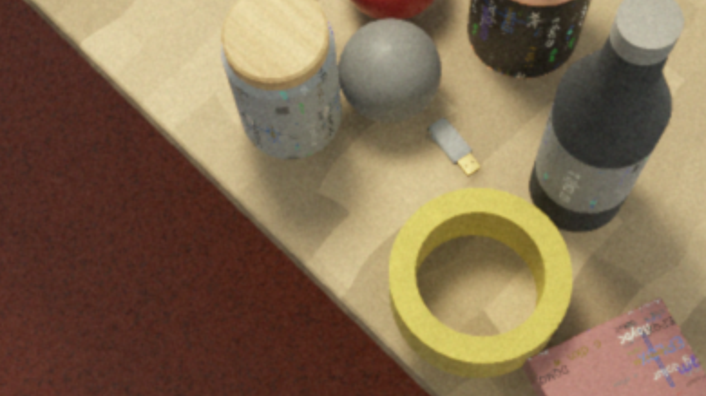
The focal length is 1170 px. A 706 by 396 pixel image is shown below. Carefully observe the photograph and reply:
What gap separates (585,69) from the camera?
60.4cm

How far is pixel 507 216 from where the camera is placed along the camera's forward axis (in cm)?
70.5

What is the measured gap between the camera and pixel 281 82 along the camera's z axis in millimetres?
659

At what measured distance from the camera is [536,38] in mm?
726

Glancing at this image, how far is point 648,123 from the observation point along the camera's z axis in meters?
0.61

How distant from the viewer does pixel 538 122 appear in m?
0.78
